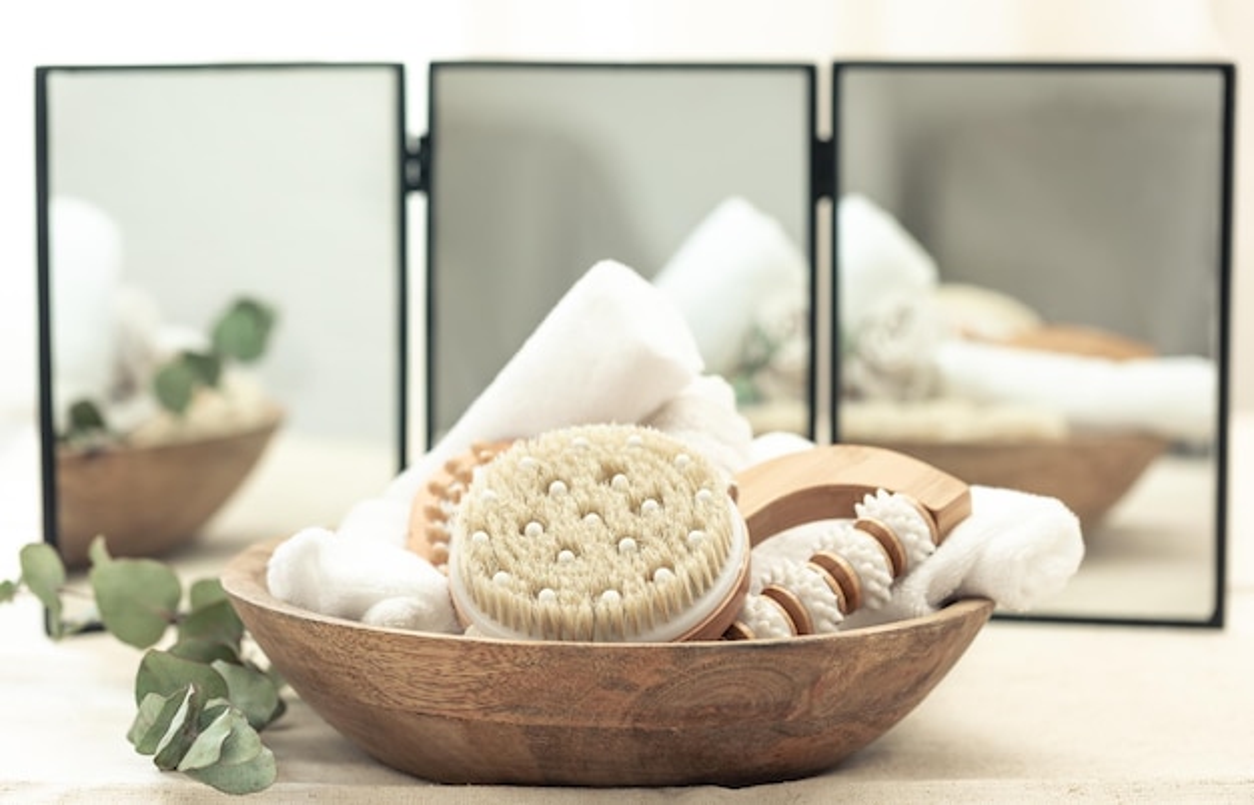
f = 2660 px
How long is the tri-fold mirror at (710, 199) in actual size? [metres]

0.530 metres

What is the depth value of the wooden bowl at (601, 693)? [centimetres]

82.1 centimetres

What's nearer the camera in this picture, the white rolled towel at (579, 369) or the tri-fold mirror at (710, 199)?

The white rolled towel

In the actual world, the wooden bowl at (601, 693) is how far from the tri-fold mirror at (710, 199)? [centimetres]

40.8 centimetres

